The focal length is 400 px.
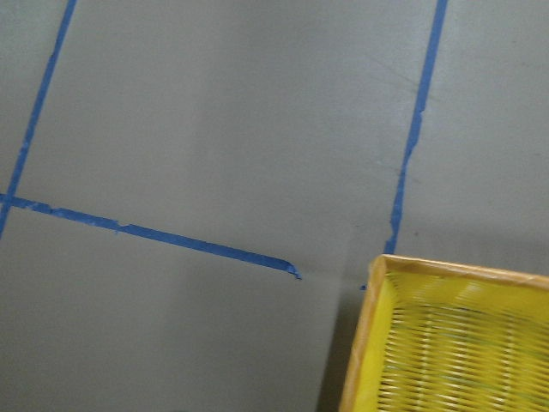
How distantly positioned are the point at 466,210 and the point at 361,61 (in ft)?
0.597

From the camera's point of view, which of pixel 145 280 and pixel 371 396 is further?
pixel 145 280

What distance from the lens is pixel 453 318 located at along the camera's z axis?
0.353 m

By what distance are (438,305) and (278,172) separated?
0.193 m

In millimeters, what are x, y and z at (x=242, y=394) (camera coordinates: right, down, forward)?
(-31, 176, 369)

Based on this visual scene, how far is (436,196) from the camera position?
0.381 meters

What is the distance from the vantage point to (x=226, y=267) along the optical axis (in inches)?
15.31

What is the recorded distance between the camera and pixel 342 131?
0.399 metres

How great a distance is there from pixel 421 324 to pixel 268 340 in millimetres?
140

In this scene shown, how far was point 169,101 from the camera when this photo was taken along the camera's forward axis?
422mm

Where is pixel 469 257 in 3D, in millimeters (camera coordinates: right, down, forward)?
(181, 49, 369)

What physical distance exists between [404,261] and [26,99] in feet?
1.410

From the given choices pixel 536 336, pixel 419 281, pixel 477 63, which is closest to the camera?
pixel 419 281

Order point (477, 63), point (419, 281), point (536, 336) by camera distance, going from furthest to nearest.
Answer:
point (477, 63)
point (536, 336)
point (419, 281)

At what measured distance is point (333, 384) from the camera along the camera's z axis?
0.362 meters

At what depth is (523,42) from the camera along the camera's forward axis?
0.396 meters

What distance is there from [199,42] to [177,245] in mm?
219

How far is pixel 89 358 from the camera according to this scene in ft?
1.271

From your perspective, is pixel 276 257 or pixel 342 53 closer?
pixel 276 257

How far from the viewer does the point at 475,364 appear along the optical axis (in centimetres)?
34.5

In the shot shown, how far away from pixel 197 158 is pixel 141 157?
0.196ft

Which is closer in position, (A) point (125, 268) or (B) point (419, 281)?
(B) point (419, 281)

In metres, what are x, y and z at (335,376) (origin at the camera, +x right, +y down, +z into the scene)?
(0.055, 0.157, 0.363)
